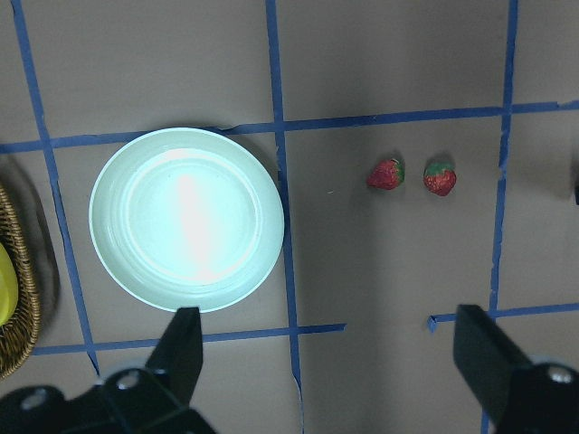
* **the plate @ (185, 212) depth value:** 17.6in
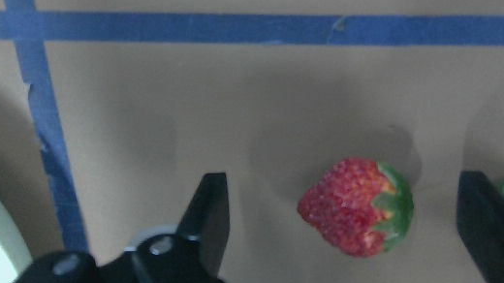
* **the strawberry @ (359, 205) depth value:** 5.4in
